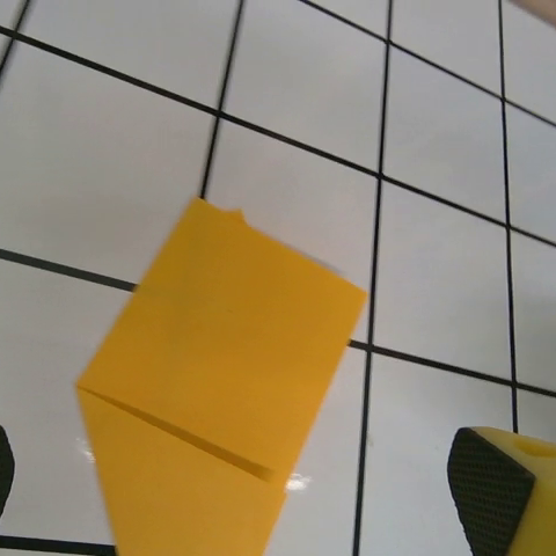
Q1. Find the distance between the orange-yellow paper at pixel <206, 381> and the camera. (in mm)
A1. 195 millimeters

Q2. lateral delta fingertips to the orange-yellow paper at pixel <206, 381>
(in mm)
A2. 9 millimeters to the left

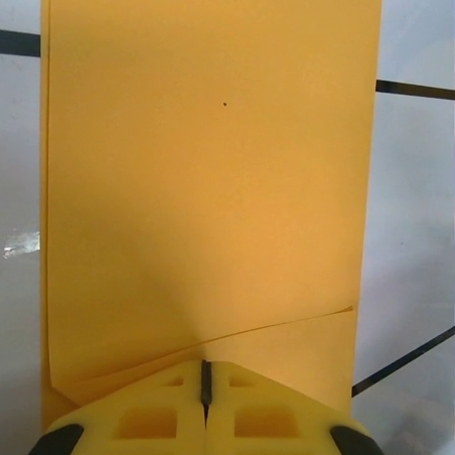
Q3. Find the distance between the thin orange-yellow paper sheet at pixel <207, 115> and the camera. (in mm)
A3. 93 millimeters

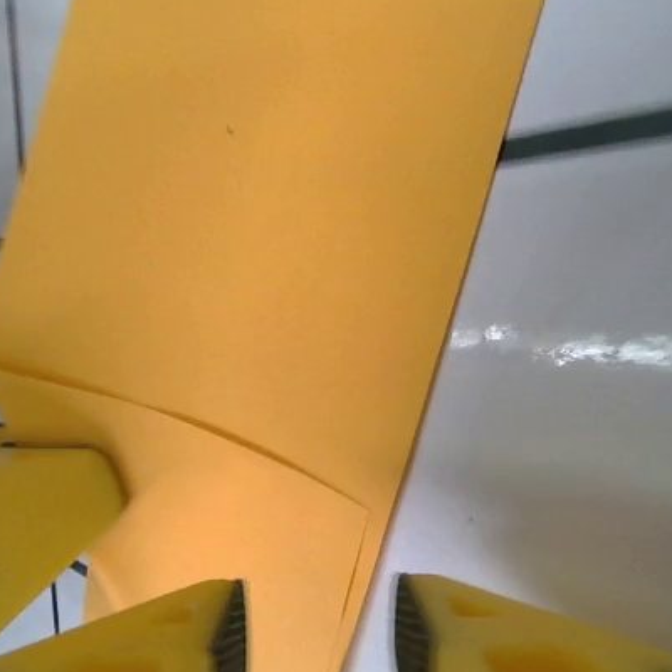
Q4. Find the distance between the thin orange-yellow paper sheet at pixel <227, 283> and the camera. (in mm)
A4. 130 millimeters

